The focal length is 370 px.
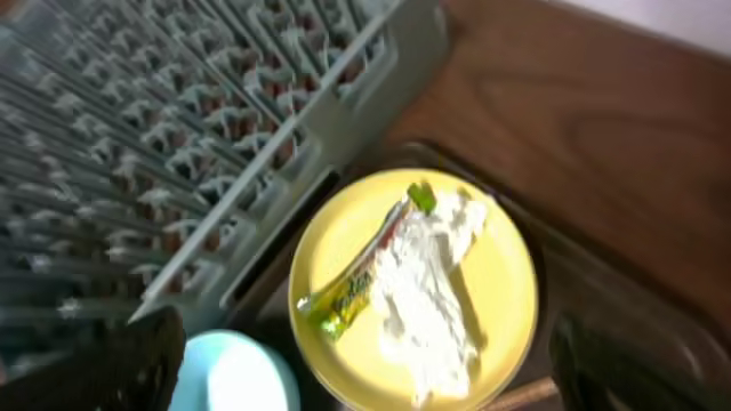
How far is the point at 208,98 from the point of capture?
393 mm

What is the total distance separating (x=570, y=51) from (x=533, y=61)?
0.100ft

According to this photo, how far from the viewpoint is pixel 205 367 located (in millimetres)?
307

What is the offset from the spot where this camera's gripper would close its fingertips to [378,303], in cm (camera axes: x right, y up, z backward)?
(1.3, -4.3, -19.6)

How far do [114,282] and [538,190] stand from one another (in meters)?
0.39

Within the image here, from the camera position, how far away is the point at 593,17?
0.33 m

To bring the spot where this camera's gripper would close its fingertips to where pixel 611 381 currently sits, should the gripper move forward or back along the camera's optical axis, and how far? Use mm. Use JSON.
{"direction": "back", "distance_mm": 22}

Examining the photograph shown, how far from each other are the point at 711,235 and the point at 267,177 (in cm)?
31.2

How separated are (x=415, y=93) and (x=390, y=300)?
0.19 metres

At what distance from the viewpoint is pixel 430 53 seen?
327 millimetres

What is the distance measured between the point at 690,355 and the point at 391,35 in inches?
11.60

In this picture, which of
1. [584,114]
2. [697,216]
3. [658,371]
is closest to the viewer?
[658,371]

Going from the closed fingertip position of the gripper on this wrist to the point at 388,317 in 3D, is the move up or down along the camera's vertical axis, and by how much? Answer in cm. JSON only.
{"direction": "down", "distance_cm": 5.3}

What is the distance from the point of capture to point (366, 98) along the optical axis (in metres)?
0.29

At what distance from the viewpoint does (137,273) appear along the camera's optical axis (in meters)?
0.35

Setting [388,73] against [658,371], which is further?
[388,73]

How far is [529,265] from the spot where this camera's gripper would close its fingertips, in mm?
201

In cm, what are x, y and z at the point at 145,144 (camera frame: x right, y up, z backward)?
(-23.4, 6.4, -39.8)

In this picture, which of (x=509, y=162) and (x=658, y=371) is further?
(x=509, y=162)

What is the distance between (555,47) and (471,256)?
20.3 cm

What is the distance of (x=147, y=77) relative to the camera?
42.2 centimetres

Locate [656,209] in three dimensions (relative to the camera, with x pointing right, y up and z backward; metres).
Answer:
(0.214, -0.004, -0.267)

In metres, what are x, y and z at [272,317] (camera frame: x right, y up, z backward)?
(-0.078, -0.099, -0.320)

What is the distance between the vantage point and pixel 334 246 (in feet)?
1.05

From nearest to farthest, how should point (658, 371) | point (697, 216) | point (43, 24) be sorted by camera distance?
1. point (658, 371)
2. point (697, 216)
3. point (43, 24)

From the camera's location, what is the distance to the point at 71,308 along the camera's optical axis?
26.9 centimetres
